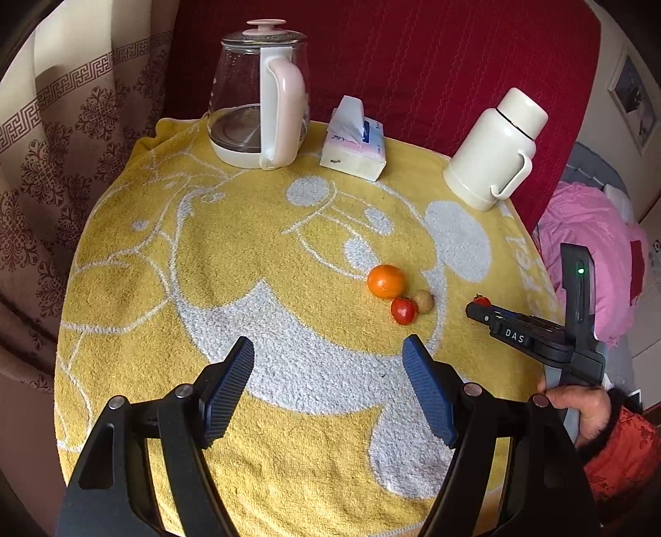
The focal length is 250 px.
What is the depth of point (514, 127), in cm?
28.1
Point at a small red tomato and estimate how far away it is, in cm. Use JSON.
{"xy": [403, 308], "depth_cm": 24.8}
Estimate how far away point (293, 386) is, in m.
0.206
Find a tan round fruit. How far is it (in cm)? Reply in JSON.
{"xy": [421, 297], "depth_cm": 25.9}
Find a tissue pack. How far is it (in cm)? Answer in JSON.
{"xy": [359, 155], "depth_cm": 33.7}
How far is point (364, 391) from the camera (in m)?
0.218
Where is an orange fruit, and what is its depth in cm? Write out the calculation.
Location: (386, 282)
Edge pixels: (367, 281), (405, 281)
Apparent size = 405 - 367 = 38 px
Actual size ≈ 4.0 cm
Depth = focal length * actual size / apparent size = 250 * 4.0 / 38 = 26.3 cm
